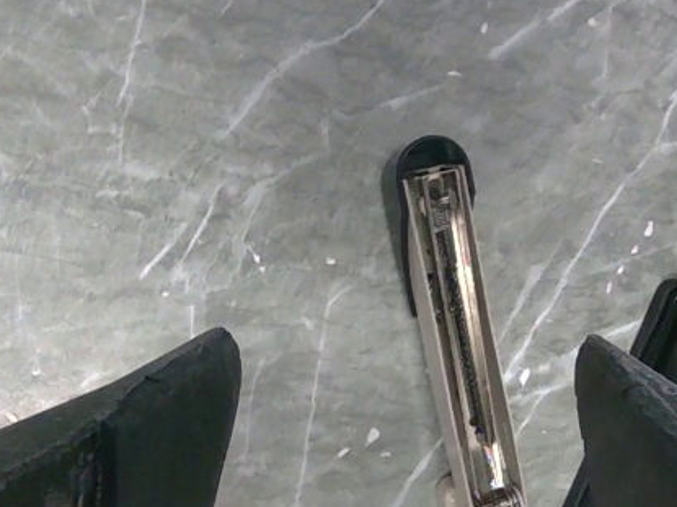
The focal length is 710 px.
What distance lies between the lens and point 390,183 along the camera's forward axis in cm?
26.3

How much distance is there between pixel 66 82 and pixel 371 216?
0.11 m

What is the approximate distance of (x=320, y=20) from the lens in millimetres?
250

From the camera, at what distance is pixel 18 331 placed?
0.25m

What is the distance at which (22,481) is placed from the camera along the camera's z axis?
76mm

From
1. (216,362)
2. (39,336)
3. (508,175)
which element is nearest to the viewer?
(216,362)

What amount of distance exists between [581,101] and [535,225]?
5.3 centimetres

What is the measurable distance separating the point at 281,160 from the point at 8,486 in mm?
190

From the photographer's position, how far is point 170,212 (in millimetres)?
251

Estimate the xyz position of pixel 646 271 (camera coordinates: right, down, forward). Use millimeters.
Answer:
(134, 8, 290)

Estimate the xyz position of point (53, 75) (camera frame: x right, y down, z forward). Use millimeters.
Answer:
(-90, -57, 238)

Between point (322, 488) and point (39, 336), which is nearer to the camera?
point (39, 336)

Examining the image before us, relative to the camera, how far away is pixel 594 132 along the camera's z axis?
10.86 inches

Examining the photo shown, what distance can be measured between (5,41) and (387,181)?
0.430 ft

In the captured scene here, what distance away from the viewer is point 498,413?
0.847 feet

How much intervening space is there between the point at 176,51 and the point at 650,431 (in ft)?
0.66

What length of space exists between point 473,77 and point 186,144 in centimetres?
10.8

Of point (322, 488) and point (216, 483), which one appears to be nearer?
point (216, 483)

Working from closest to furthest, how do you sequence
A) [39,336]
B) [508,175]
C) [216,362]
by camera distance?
[216,362]
[39,336]
[508,175]

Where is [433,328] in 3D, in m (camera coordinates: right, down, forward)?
(0.035, 0.027, 0.252)

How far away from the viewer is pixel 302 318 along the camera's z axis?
0.27m

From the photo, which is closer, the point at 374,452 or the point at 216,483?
the point at 216,483

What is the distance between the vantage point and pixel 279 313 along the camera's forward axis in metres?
0.26
